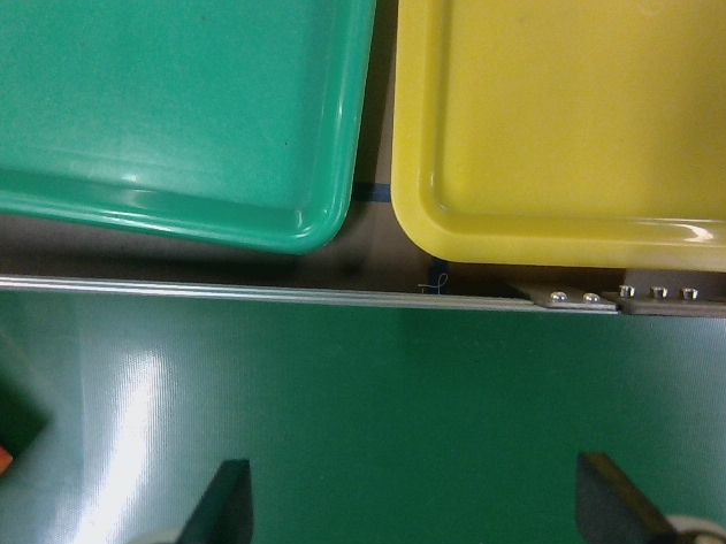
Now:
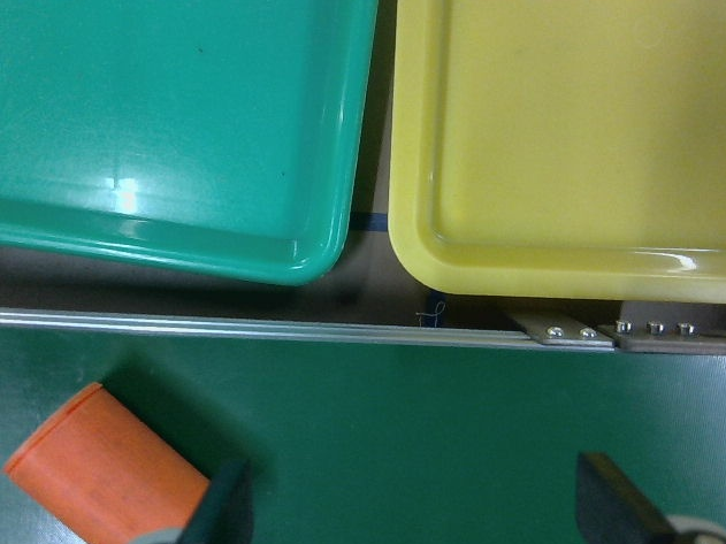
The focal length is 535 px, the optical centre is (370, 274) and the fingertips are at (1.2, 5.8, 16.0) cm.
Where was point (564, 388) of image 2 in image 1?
[567, 351]
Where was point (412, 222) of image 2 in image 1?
[415, 192]
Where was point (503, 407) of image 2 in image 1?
[506, 371]
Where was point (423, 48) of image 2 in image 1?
[426, 13]
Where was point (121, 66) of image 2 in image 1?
[123, 34]
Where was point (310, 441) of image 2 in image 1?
[310, 411]
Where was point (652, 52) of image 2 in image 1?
[656, 19]
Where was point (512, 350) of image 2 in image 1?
[516, 312]
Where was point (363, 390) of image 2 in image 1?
[365, 354]
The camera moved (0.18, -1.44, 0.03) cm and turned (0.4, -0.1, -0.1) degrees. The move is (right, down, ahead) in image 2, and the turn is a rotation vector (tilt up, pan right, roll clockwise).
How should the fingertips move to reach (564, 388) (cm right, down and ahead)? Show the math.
Match in image 1: (567, 351)
Lens distortion: small
With the camera's turn undone = (567, 351) rotated by (-0.4, 0.1, 0.1) degrees = (568, 355)
Disparity in y = 355 − 388 = -33 px
Pixels from centre = 355 − 274 = 81 px
Depth = (focal length × move down − pixels from centre × move ahead) / disparity = (535 × (-1.44) − 81 × 0.03) / (-33) = (-770.4 − 2.43) / (-33) = -772.83 / (-33) = 23.4 cm
Right of the camera = (x − centre x) × depth / focal length = (564 − 370) × 23.4 / 535 = 8.5 cm
Down from the camera = (y − centre y) × depth / focal length = (388 − 274) × 23.4 / 535 = 5.0 cm
From the fingertips = (right, down, depth) − fingertips = (8.5, 5.0, 23.4) − (1.2, 5.8, 16.0) = (7.3, -0.8, 7.4) cm
Between the fingers? no
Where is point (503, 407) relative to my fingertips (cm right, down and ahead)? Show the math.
Match in image 1: (506, 371)
Lens distortion: small
With the camera's turn undone = (506, 371) rotated by (-0.4, 0.1, 0.1) degrees = (507, 375)
Disparity in y = 375 − 407 = -32 px
Pixels from centre = 375 − 274 = 101 px
Depth = (focal length × move down − pixels from centre × move ahead) / disparity = (535 × (-1.44) − 101 × 0.03) / (-32) = (-770.4 − 3.03) / (-32) = -773.43 / (-32) = 24.2 cm
Right of the camera = (x − centre x) × depth / focal length = (503 − 370) × 24.2 / 535 = 6.0 cm
Down from the camera = (y − centre y) × depth / focal length = (407 − 274) × 24.2 / 535 = 6.0 cm
From the fingertips = (right, down, depth) − fingertips = (6.0, 6.0, 24.2) − (1.2, 5.8, 16.0) = (4.8, 0.2, 8.2) cm
Between the fingers? no
